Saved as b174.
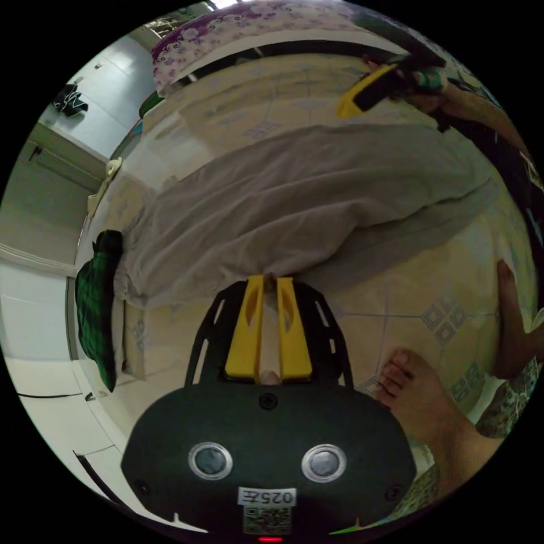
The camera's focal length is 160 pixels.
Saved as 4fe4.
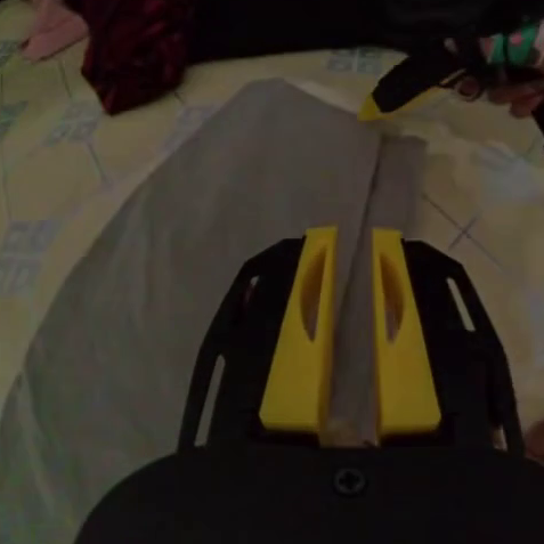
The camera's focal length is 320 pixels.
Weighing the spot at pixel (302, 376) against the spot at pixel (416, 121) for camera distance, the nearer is the spot at pixel (302, 376).
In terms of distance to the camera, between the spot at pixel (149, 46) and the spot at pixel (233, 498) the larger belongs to the spot at pixel (149, 46).
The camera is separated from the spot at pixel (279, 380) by 7.5 centimeters.
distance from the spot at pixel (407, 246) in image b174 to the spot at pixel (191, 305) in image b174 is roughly 35.2 centimeters
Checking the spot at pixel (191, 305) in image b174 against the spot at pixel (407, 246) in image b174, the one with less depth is the spot at pixel (407, 246) in image b174.
